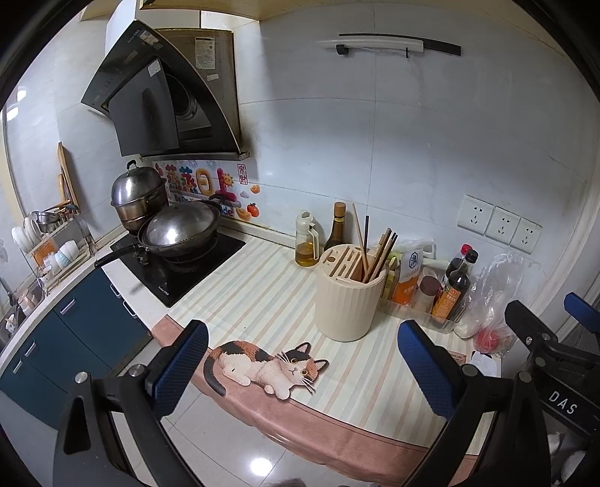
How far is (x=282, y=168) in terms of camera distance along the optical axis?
27.72 inches

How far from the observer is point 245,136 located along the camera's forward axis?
27.47 inches

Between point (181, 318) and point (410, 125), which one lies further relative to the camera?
point (181, 318)

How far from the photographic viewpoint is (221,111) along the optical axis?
0.527 meters

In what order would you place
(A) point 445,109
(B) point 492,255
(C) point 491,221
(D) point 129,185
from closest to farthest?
(A) point 445,109, (C) point 491,221, (B) point 492,255, (D) point 129,185

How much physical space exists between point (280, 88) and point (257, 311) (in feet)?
2.148

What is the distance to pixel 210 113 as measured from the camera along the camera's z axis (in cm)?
54.6

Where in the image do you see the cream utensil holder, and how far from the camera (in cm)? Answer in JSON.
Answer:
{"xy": [347, 304], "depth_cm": 45.4}

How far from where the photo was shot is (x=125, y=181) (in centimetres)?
77.2

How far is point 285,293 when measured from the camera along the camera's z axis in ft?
2.265

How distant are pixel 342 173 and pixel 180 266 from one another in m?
0.649

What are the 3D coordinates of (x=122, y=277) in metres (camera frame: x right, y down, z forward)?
(-0.754, 0.097, 0.745)

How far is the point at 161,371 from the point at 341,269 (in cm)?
42.6

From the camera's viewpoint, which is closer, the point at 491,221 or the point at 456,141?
the point at 456,141

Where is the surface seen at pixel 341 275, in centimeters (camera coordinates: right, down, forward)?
(8.2, 4.4, 45.7)

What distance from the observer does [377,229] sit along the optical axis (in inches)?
26.09

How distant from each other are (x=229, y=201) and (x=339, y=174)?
0.516 m

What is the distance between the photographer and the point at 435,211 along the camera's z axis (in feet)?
1.742
